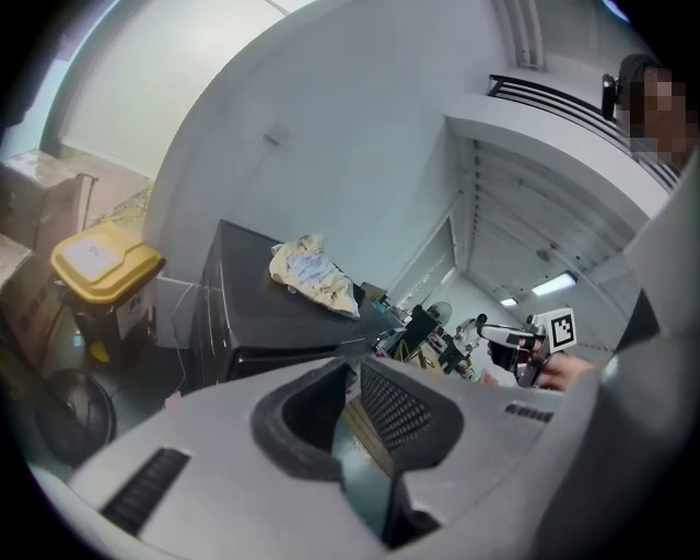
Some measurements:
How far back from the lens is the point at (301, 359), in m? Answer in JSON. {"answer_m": 0.263}
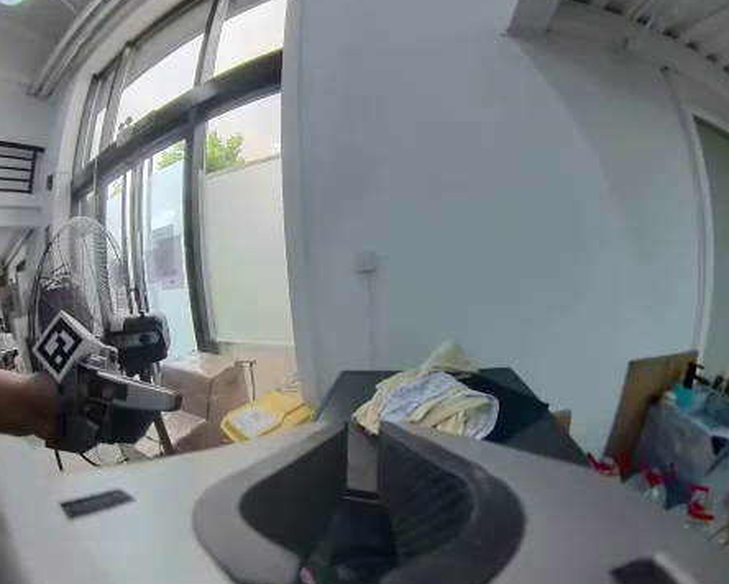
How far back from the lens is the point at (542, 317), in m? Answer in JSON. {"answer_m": 0.963}
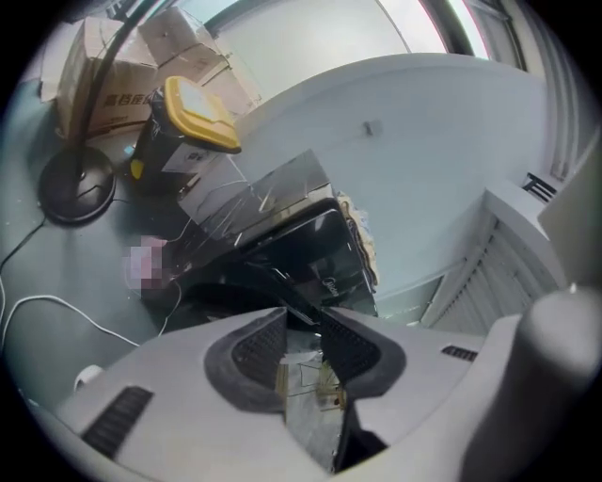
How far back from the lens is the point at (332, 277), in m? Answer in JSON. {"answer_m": 0.189}
